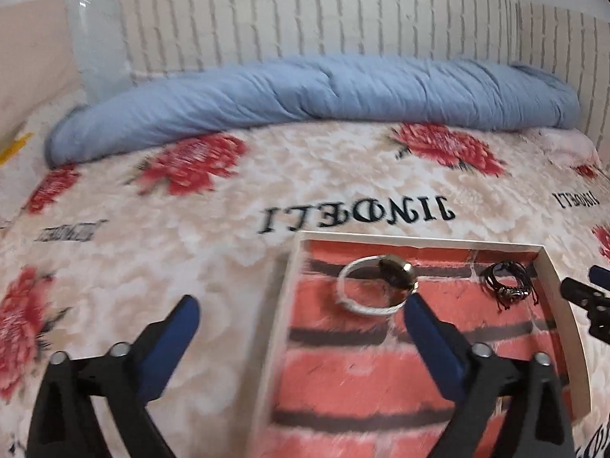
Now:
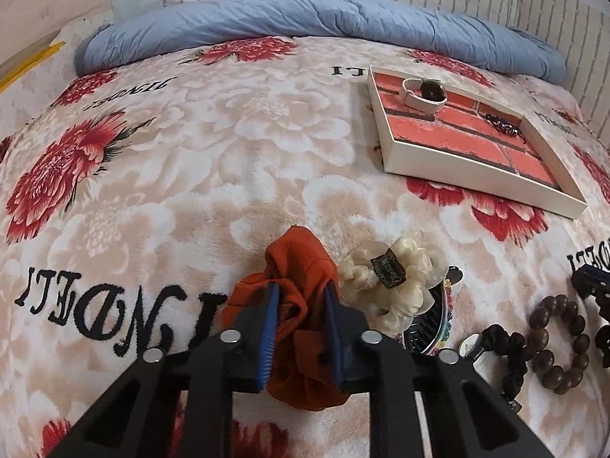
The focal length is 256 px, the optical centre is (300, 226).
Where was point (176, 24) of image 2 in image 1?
[126, 122]
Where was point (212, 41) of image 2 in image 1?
[162, 141]
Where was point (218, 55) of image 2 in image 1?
[155, 175]
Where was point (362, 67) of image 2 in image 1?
[311, 201]
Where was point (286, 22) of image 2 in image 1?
[239, 112]
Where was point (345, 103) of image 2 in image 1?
[250, 322]
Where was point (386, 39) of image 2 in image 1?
[365, 116]
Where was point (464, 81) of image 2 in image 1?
[464, 184]
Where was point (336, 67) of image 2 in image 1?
[271, 212]
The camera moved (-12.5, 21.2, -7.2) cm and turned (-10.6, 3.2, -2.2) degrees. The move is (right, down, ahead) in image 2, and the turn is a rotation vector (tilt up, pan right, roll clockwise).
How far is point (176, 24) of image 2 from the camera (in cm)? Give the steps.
Match in image 1: (126, 122)
Lens distortion: too large to triangulate
Depth by eye: about 52.9 cm
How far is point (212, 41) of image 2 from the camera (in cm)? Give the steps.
Match in image 1: (162, 141)
Lens distortion: too large to triangulate
Depth by eye: about 58.2 cm
